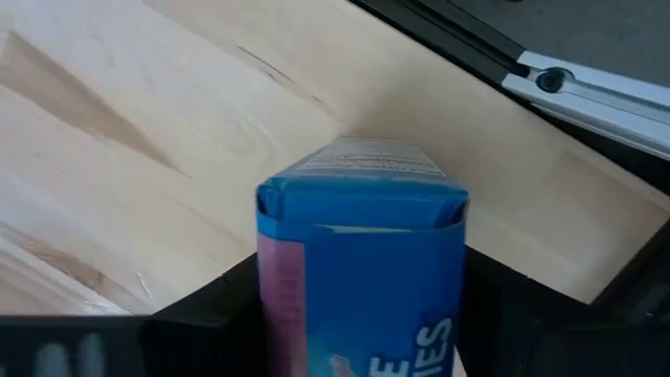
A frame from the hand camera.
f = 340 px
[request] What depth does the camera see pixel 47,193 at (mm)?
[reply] 212
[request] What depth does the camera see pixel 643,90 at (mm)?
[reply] 138
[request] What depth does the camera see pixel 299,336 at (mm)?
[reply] 64
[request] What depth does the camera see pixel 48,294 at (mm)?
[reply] 227
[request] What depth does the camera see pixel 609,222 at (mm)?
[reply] 172
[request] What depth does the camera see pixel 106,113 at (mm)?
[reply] 196
